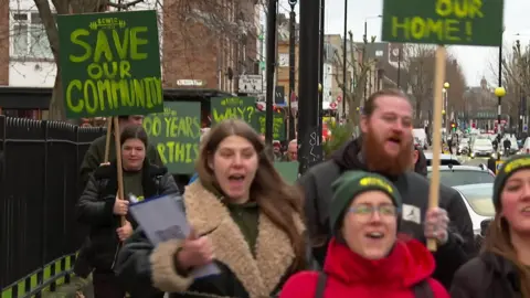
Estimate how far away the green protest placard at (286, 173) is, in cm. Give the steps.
Endpoints: (273, 165), (298, 165)
Actual size ≈ 32.1 cm
Apparent size = 298 - 273 = 25 px
Focal length ≈ 990 px
Depth = focal length · actual size / apparent size = 990 · 32.1 / 25 = 1271.2 cm
